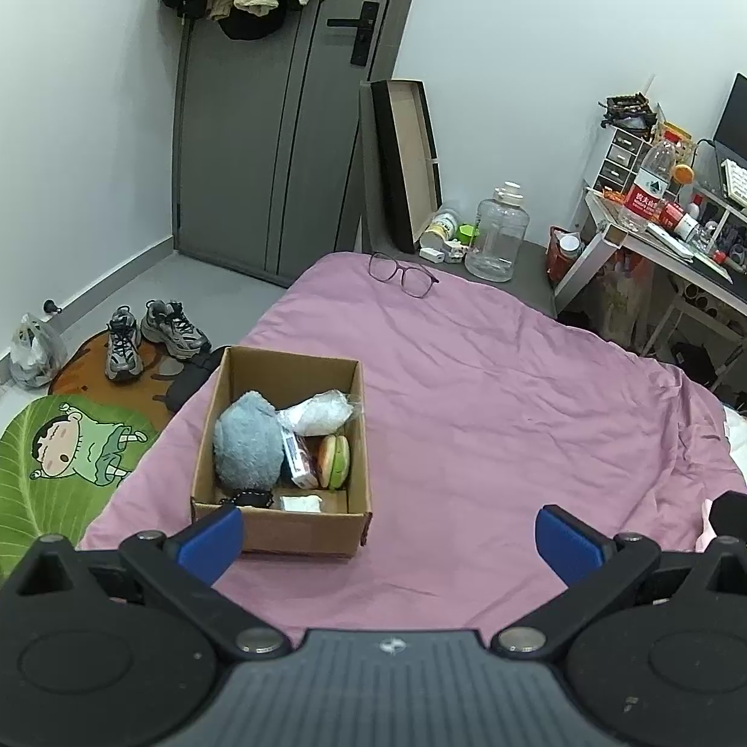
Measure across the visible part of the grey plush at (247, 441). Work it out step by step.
Physical size ≈ 9.9 cm
Edge pixels: (243, 394), (251, 489)
Apparent size = sqrt((251 - 243)^2 + (489 - 394)^2) = 95 px
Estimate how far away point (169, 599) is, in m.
0.07
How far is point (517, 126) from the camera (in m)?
1.06
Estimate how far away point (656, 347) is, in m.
1.19
